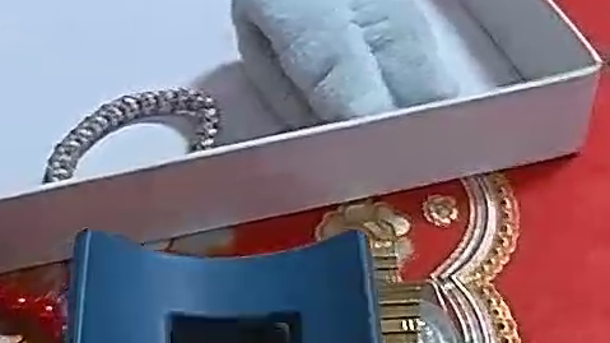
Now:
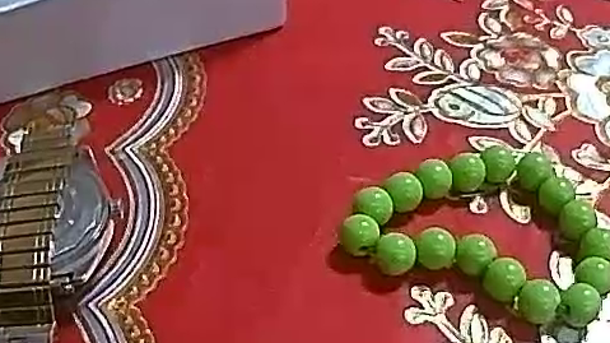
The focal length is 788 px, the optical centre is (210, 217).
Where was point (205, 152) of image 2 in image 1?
[528, 288]
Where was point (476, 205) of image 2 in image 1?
out of view
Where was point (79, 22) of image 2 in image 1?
[410, 141]
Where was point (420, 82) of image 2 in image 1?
out of view
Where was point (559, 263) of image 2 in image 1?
out of view
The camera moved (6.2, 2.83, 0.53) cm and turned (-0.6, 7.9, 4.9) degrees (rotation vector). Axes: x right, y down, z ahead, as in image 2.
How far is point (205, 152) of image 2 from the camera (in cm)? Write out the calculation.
Match in image 1: (528, 288)
Lens distortion: too large to triangulate
Estimated depth ≈ 21.0 cm
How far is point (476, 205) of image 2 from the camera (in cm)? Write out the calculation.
Match in image 1: out of view, so can't triangulate
Estimated depth ≈ 18.8 cm
